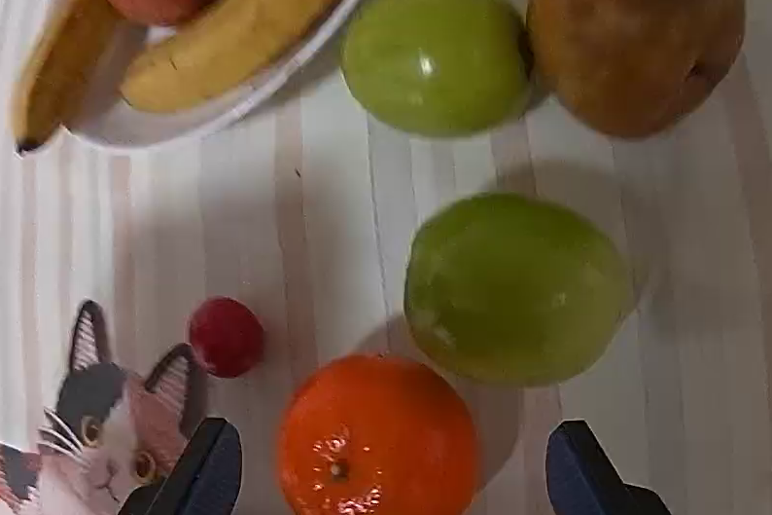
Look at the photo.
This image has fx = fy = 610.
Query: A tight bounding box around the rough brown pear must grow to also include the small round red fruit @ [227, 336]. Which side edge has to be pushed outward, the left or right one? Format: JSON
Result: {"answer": "left"}
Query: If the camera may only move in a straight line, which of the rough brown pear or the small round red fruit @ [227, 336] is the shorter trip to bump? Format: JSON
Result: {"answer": "the rough brown pear"}
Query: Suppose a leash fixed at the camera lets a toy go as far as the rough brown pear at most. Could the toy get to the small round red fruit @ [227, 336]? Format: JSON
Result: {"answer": "no"}
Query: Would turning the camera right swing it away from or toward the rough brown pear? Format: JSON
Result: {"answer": "toward"}
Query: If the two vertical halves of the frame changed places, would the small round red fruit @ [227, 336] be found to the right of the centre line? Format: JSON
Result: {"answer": "yes"}
